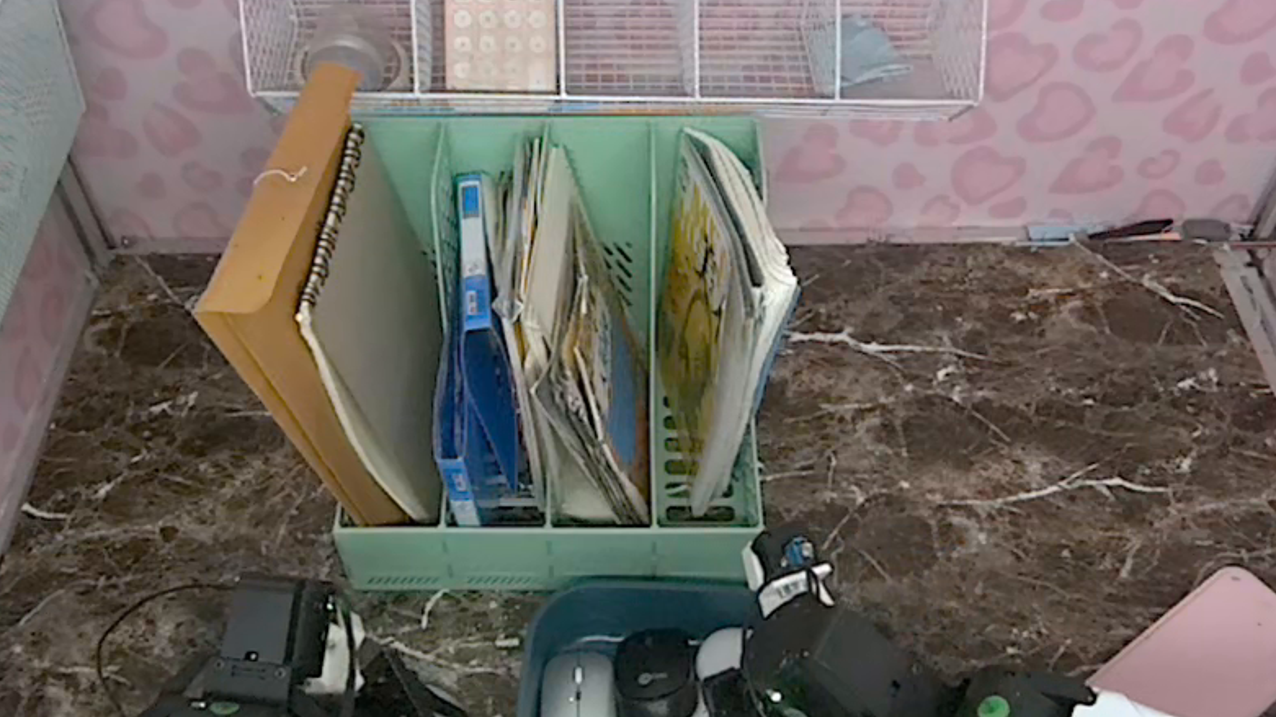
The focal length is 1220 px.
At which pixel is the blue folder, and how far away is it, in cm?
(479, 425), 95.2 cm
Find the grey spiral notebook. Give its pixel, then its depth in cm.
(373, 355), 85.8 cm
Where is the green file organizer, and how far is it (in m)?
(605, 374), 0.937 m
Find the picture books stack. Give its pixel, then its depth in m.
(557, 270), 0.899 m
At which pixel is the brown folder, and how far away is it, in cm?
(249, 307), 73.7 cm
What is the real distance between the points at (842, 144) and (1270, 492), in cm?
48.8
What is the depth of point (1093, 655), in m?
0.947
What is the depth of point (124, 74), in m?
1.119
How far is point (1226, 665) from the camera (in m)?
0.918
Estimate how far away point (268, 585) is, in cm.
71.6
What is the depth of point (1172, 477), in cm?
104.7
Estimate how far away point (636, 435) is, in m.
0.972
